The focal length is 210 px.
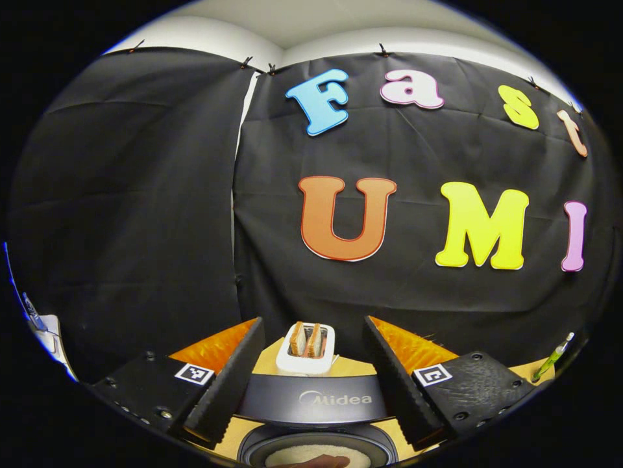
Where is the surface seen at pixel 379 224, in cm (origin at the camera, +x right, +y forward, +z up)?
(19.8, 57.7, 3.2)

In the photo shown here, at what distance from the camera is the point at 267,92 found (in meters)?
0.705

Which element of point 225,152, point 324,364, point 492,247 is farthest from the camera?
point 225,152

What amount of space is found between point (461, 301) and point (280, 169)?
2.565 ft

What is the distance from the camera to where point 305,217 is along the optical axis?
66.0 centimetres

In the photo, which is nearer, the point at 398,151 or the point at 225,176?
the point at 398,151

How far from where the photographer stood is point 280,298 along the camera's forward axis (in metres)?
0.710

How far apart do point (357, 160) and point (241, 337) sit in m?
0.618

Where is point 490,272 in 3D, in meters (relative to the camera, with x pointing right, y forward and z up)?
(0.537, 0.440, -0.130)

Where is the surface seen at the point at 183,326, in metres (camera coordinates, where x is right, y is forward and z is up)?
(-0.505, 0.615, -0.401)

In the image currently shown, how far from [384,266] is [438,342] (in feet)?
1.223

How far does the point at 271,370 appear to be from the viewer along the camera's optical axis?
0.458 metres

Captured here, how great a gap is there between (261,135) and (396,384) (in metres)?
0.866

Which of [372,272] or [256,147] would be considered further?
[256,147]

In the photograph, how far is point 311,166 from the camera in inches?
25.85

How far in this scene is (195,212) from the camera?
0.646 meters

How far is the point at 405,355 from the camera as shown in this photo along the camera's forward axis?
86 mm

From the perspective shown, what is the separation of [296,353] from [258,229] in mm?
487

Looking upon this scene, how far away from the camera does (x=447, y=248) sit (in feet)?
1.643

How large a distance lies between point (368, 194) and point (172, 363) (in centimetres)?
61.1

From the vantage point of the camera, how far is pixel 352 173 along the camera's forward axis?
0.606 meters

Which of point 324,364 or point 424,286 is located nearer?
point 324,364

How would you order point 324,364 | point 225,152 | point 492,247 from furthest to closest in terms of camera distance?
point 225,152 → point 492,247 → point 324,364
